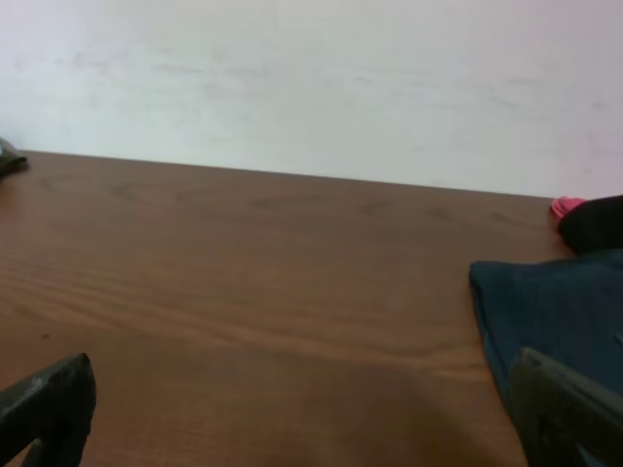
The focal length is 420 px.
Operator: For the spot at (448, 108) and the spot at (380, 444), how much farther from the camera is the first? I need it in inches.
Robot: About 10.4 inches further away.
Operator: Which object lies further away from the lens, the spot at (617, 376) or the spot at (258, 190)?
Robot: It's the spot at (258, 190).
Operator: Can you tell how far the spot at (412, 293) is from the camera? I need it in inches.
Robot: 15.5 inches or so.
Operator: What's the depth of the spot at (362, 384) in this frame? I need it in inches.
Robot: Looks like 12.0 inches.
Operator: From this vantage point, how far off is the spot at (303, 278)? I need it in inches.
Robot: Roughly 16.1 inches from the viewpoint.
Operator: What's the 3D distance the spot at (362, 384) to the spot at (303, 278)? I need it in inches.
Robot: About 5.2 inches apart.
